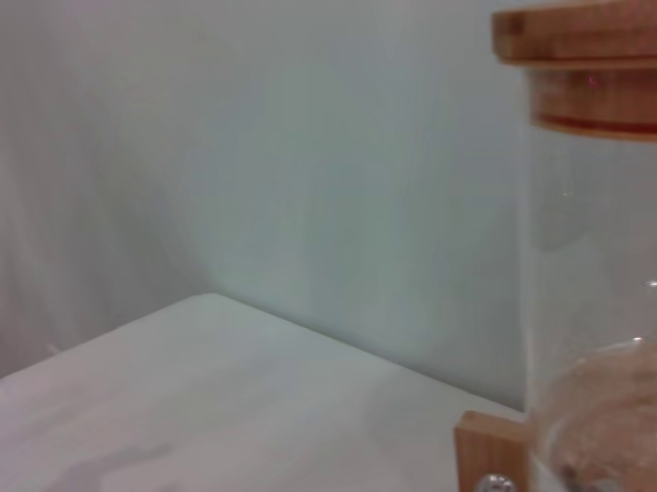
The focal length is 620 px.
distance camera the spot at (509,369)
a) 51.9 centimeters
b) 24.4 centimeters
a
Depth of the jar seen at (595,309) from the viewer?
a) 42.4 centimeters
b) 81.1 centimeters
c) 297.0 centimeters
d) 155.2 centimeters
a
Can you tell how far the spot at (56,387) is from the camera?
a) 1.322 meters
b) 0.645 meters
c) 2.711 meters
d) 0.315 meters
b
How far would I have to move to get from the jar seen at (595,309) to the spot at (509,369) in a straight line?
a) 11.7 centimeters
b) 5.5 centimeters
a
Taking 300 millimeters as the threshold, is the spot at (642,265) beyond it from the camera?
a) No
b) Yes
b
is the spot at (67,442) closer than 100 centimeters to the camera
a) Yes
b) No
a
